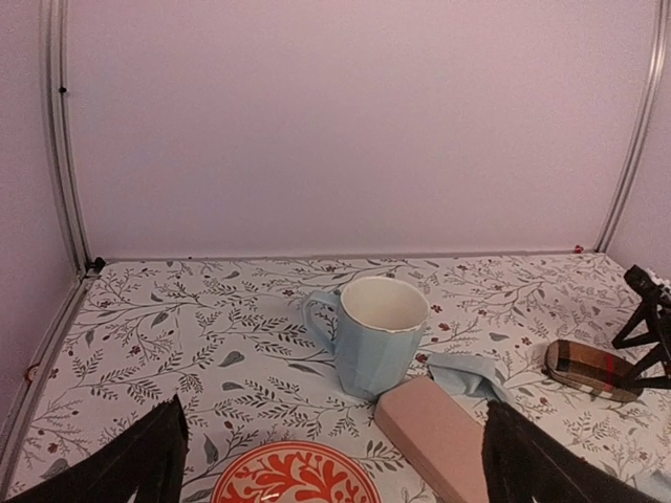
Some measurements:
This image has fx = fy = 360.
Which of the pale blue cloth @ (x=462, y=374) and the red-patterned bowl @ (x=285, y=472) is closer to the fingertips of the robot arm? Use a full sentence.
Of the two candidates, the pale blue cloth @ (x=462, y=374) and the red-patterned bowl @ (x=285, y=472), the one nearest the TCP is the red-patterned bowl.
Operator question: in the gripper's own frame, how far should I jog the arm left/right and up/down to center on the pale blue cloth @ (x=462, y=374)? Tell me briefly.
You'd move 143 mm right and 196 mm down.
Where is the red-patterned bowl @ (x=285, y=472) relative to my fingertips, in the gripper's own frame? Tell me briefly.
You'd move 37 mm left, 173 mm down and 77 mm forward.
